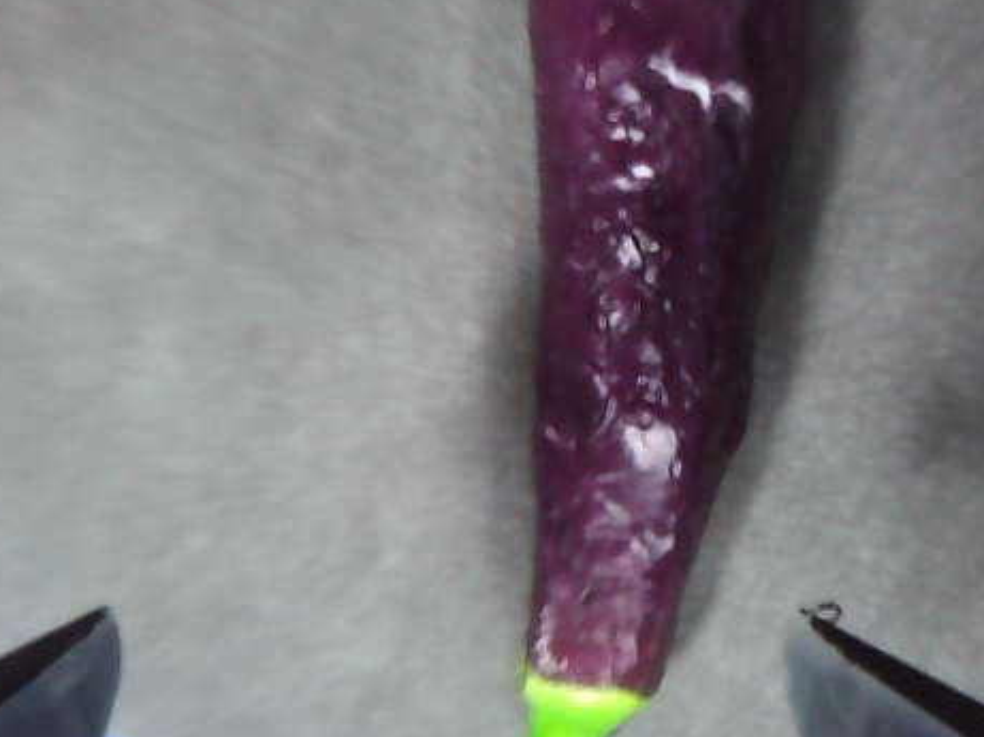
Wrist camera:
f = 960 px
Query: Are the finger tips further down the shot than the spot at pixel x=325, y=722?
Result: no
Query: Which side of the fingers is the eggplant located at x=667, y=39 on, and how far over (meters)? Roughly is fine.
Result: right 0.03 m
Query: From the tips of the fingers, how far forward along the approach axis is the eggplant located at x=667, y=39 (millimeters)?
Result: 32 mm
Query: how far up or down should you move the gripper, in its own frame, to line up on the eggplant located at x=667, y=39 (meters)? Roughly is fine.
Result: up 0.08 m
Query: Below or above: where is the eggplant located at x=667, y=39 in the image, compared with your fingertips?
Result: above
